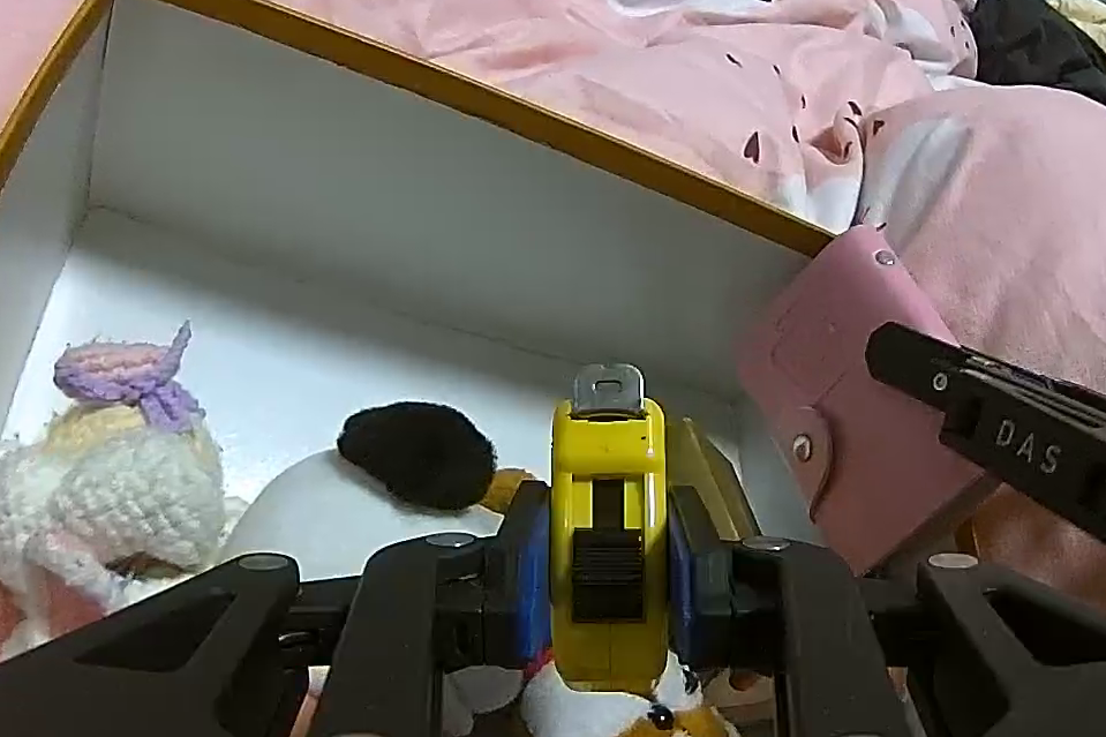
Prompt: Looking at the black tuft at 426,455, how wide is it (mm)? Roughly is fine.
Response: 34

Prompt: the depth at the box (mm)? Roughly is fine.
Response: 286

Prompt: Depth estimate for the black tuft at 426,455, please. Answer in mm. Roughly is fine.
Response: 191

